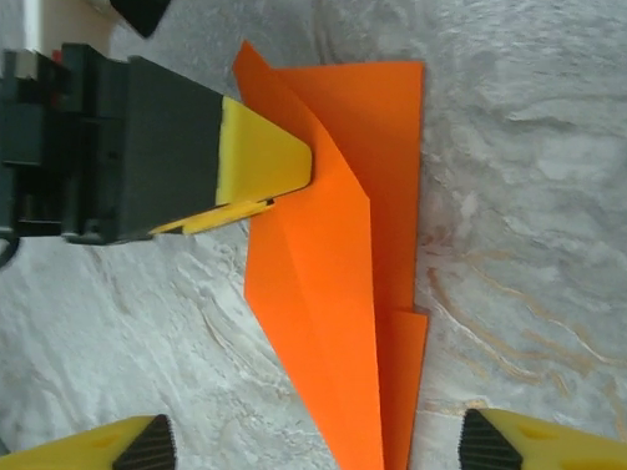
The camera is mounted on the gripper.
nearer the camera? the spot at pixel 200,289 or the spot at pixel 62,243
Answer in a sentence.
It looks like the spot at pixel 200,289 is nearer.
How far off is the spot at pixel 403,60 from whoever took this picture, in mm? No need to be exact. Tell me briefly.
202 mm or so.
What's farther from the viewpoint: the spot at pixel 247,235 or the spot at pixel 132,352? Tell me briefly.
The spot at pixel 132,352.
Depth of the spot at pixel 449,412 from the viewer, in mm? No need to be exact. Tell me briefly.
About 170 mm from the camera.
